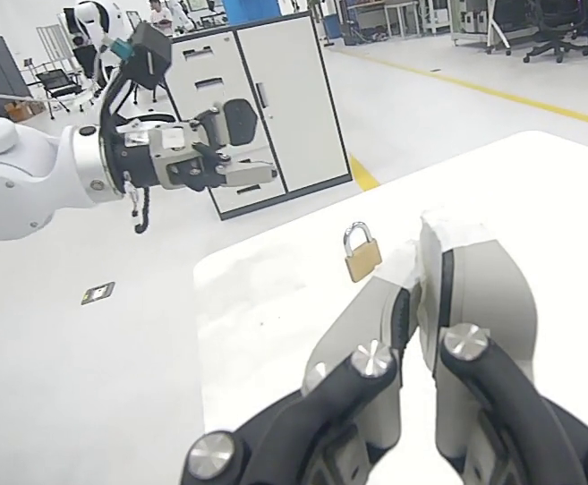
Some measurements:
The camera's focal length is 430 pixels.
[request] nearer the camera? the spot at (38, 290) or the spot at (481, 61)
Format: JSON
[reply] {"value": "spot at (38, 290)"}
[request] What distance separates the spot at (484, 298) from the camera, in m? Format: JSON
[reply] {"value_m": 0.09}
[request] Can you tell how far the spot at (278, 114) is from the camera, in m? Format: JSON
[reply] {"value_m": 2.20}
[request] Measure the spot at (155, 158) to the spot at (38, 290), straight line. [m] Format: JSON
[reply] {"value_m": 2.26}
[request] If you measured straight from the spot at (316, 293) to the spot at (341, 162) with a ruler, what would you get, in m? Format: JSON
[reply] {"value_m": 1.99}
